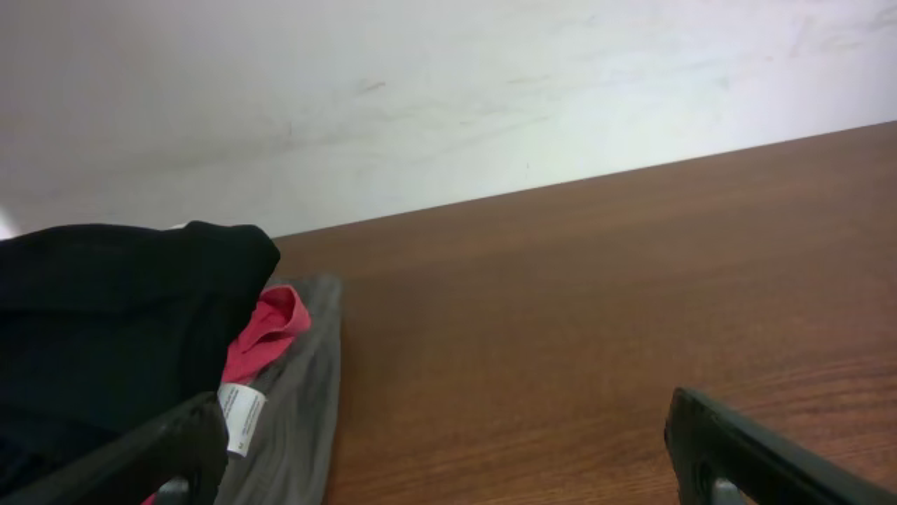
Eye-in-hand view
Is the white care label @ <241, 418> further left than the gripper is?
Yes
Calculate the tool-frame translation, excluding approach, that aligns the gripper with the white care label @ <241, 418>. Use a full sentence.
In gripper coordinates, pointing the fingers straight at the white care label @ <241, 418> calls for a shift of 4.3 inches to the left and 4.3 inches down.
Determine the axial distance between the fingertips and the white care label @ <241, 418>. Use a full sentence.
The approach-axis offset between the TCP and the white care label @ <241, 418> is 4.1 inches.
